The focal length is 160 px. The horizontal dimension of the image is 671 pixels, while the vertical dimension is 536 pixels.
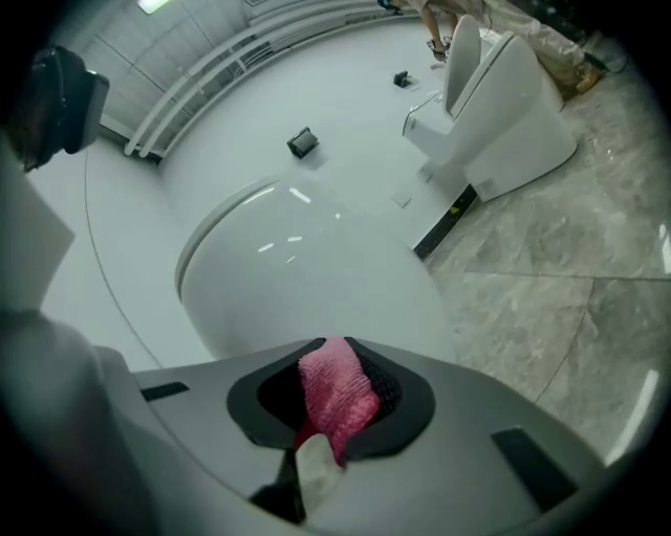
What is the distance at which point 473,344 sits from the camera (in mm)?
228

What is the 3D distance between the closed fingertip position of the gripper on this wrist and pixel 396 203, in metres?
0.889

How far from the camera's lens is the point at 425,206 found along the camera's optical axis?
31.69 inches

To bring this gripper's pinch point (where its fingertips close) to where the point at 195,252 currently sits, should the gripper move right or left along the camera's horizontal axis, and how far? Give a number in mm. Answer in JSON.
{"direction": "left", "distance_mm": 128}

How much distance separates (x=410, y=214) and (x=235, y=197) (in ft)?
2.900

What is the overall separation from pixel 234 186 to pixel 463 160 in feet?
4.465

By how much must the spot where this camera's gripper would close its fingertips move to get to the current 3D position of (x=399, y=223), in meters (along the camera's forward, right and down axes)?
(0.713, 0.359, -0.282)

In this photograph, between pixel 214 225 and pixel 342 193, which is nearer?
pixel 214 225

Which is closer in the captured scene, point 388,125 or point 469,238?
point 469,238

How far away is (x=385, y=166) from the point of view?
32.52 inches

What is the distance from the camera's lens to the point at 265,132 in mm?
903

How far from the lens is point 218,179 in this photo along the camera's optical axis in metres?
0.939

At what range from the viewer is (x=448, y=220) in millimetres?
789

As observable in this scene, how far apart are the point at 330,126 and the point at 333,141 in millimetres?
149

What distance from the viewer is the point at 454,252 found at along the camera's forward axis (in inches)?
22.60

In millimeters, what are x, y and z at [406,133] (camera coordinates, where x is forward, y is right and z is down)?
(640, 365, -686)

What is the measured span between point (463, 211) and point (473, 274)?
25.69 inches

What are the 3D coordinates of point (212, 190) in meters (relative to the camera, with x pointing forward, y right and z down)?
(0.943, -0.931, -0.566)

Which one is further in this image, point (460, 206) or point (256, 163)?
point (256, 163)

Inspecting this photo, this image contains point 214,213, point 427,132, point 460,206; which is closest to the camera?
point 214,213

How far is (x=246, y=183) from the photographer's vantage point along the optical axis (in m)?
0.913

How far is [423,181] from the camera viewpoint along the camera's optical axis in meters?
0.805

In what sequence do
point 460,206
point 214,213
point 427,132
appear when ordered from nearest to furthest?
point 214,213 < point 427,132 < point 460,206

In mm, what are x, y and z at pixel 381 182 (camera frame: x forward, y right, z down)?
(829, 259, -474)

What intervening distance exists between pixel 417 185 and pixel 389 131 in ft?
1.411

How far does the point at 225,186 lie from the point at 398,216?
3.870 feet
